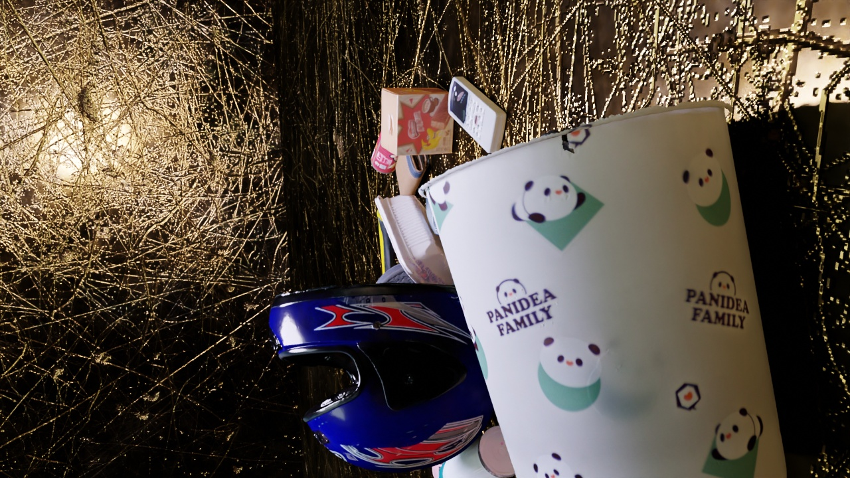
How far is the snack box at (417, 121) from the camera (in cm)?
94.6
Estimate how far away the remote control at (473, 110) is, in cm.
83.8
